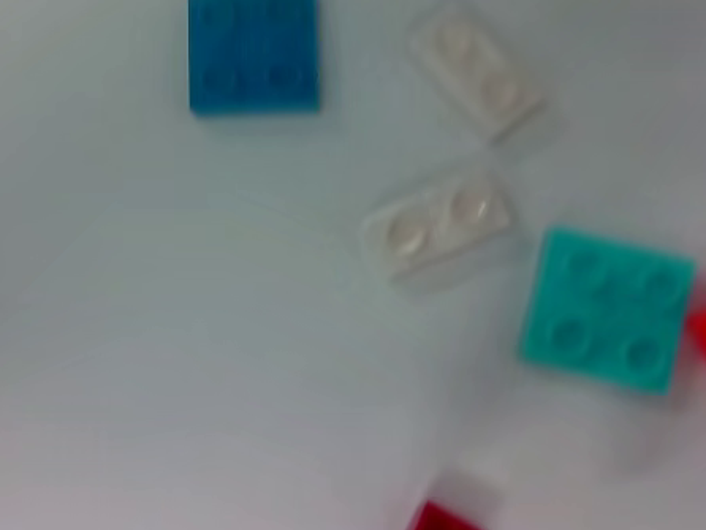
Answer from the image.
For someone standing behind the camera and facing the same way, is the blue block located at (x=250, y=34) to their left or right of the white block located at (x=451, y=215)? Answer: left
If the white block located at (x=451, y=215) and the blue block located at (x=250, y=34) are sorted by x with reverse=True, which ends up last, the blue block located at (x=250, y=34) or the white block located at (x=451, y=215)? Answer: the blue block
